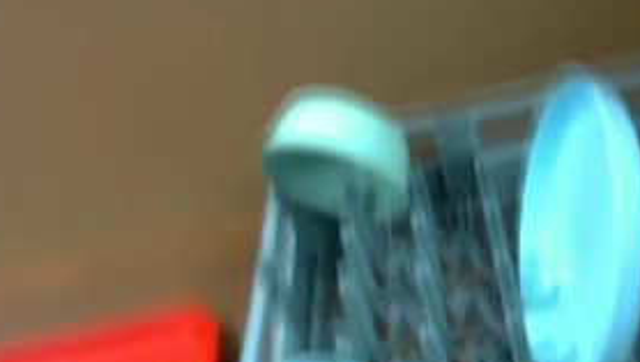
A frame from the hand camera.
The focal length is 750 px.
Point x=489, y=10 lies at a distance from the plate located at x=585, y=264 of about 26.6 centimetres.
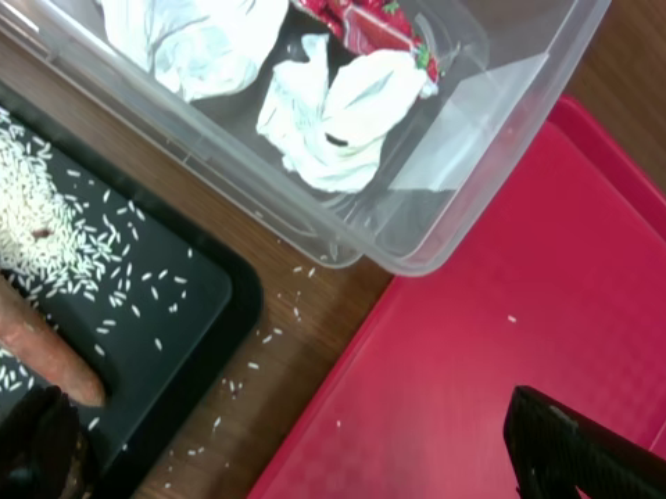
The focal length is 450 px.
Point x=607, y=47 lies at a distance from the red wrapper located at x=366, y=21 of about 21.0 centimetres.
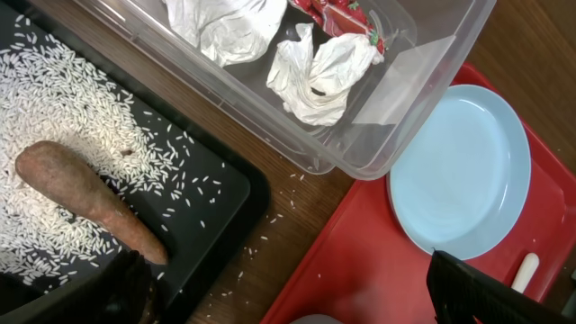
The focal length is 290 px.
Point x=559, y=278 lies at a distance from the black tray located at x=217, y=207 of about 45.6 centimetres.
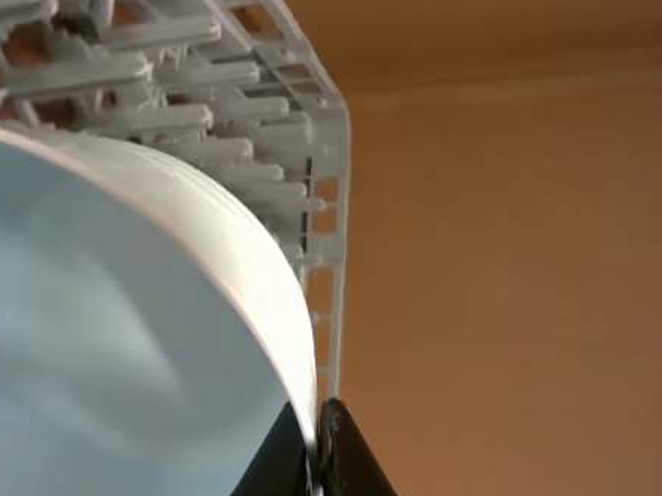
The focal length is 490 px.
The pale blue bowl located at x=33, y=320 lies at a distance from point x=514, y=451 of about 53.6 centimetres.
